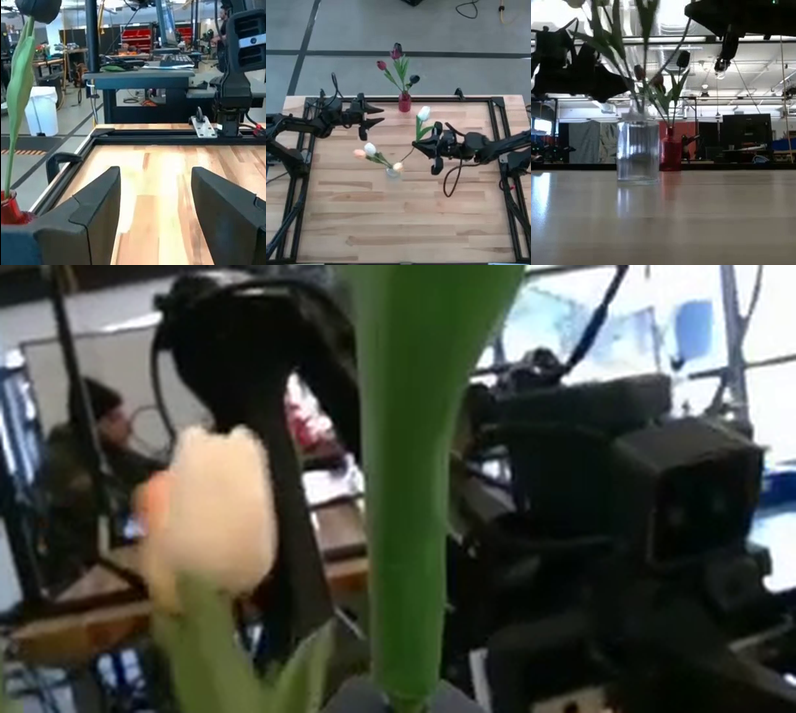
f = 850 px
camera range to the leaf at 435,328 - 8.8cm
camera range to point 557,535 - 39.5cm
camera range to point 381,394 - 9.0cm
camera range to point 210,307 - 50.7cm
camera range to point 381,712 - 9.1cm
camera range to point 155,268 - 490.5cm
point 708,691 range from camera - 27.5cm
